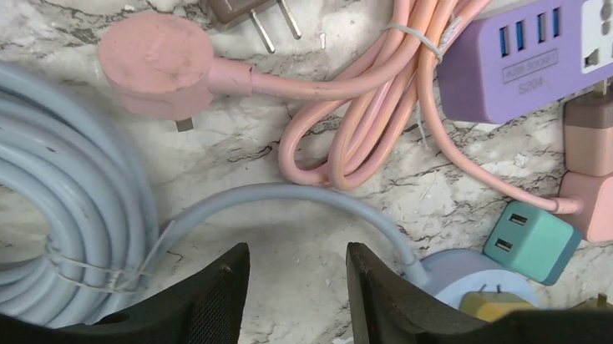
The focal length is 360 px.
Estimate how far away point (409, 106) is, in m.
0.172
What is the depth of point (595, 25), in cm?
17.6
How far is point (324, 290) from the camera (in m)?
0.204
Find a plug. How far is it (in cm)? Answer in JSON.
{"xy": [532, 244], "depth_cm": 21.4}
